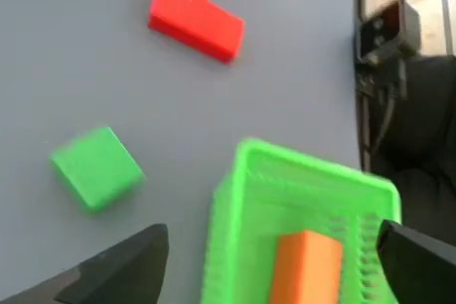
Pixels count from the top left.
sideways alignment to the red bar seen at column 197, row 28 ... 4 cm left
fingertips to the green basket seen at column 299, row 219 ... 14 cm
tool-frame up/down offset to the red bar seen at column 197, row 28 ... 8 cm up
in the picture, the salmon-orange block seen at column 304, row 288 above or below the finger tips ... below
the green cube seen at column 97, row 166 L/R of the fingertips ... left
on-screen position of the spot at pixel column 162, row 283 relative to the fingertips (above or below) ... below
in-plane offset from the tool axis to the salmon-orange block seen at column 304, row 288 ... 3 cm right, 8 cm down
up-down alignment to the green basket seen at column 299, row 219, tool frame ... 6 cm down
